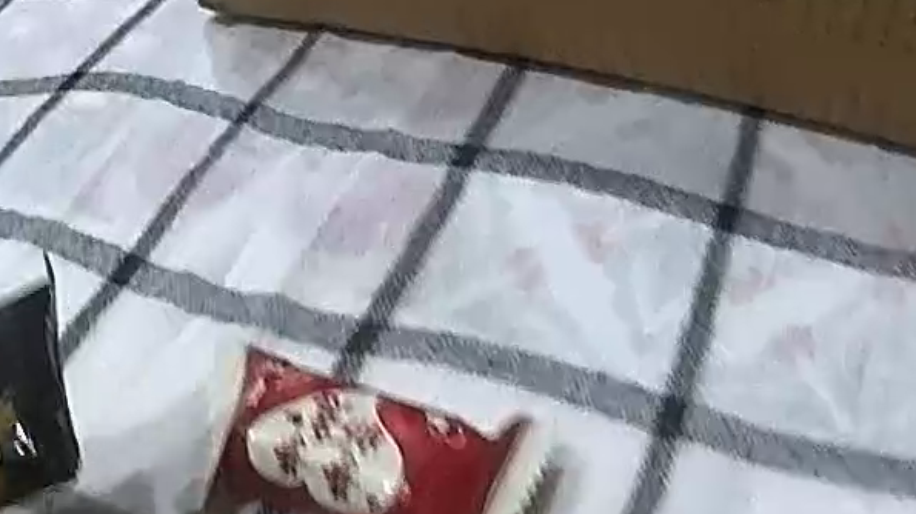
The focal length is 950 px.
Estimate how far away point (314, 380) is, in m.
0.164
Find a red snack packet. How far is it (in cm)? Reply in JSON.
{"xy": [417, 482], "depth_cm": 15.0}
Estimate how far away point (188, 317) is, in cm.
19.7
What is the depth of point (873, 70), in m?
0.192
